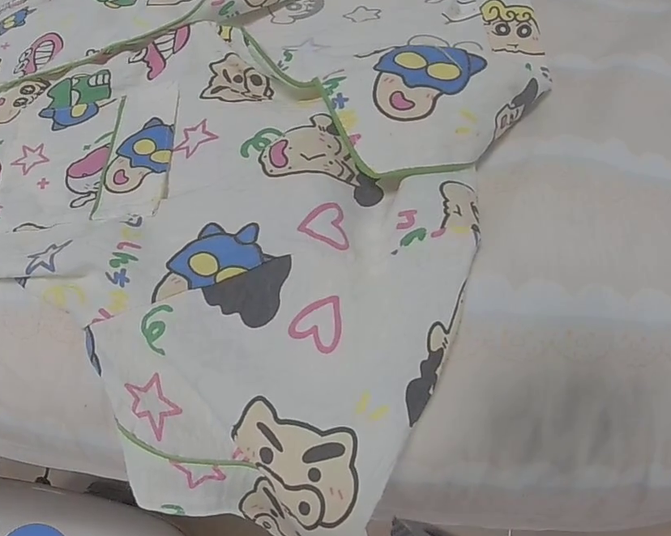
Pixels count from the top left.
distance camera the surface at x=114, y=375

0.155 m

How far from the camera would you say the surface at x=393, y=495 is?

0.174 m

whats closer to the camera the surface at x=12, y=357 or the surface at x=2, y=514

the surface at x=12, y=357

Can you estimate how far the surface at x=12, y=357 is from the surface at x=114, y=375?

0.074 m

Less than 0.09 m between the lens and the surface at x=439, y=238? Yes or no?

no

